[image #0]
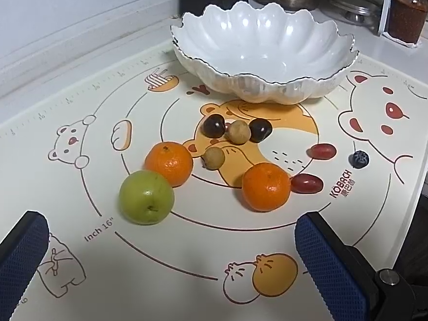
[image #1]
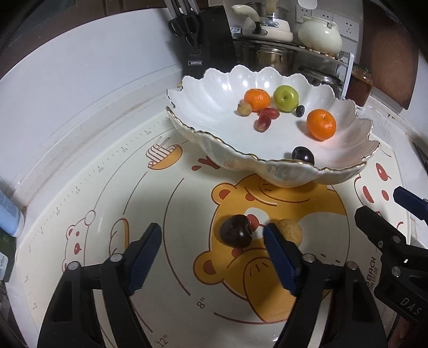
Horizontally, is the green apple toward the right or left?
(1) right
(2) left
1
